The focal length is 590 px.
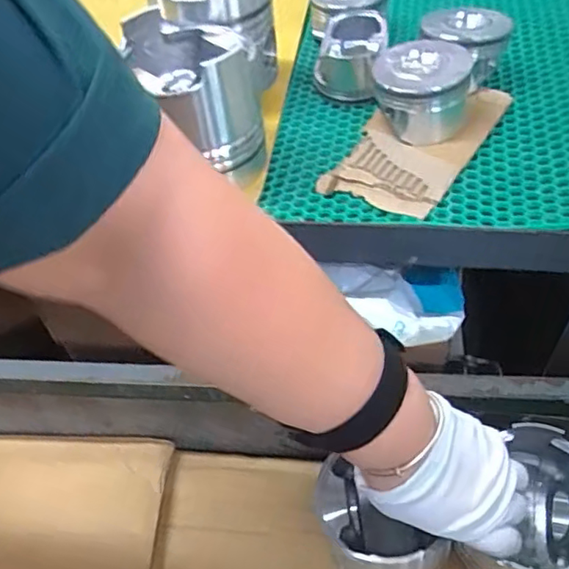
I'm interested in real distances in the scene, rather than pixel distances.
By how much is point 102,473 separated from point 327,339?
0.341 m

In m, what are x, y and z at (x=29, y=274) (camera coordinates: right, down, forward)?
(-0.103, -0.004, 0.239)

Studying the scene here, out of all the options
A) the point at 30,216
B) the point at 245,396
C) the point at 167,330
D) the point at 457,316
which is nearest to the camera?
the point at 30,216

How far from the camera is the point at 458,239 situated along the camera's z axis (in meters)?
0.414

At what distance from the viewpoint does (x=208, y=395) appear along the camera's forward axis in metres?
0.468

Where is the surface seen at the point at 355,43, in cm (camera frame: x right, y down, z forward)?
(6.4, -21.4, 53.7)

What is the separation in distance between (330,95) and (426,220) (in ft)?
0.601

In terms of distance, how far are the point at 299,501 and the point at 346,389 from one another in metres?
0.261

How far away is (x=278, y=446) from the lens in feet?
1.736

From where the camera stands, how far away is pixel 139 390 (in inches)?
18.81

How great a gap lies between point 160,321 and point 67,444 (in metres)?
0.343

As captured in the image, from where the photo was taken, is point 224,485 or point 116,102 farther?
point 224,485

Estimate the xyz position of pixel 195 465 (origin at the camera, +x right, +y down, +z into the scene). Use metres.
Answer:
(-0.082, 0.168, 0.535)

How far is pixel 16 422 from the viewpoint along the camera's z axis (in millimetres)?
539

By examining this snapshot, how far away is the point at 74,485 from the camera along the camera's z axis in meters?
0.523

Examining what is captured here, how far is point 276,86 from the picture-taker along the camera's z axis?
55.5 cm

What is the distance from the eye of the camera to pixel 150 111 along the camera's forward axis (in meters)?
0.227

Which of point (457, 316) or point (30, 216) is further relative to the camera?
point (457, 316)

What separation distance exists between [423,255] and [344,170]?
96 millimetres

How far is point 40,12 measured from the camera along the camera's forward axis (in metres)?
0.194

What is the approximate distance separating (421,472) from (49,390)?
1.031 ft

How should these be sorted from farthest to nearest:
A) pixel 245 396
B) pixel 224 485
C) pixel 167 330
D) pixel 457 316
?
pixel 224 485 → pixel 457 316 → pixel 245 396 → pixel 167 330

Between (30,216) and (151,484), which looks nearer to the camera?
(30,216)
